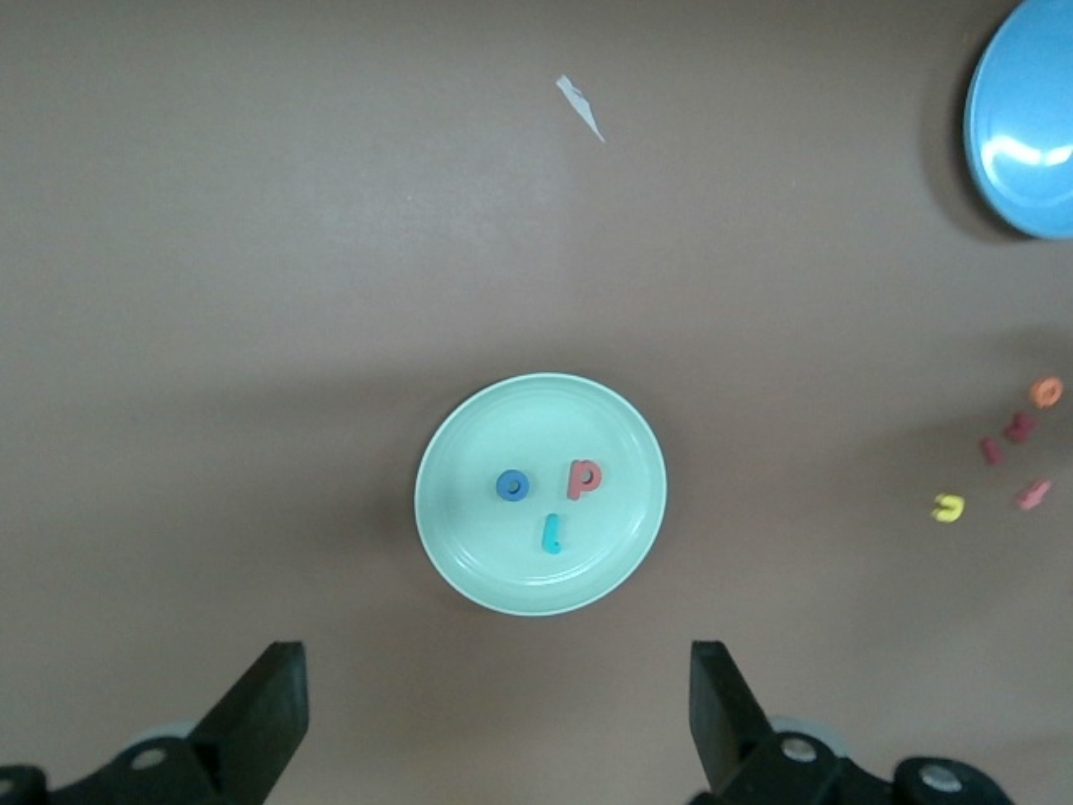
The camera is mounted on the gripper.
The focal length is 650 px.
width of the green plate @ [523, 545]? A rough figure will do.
about 20 cm
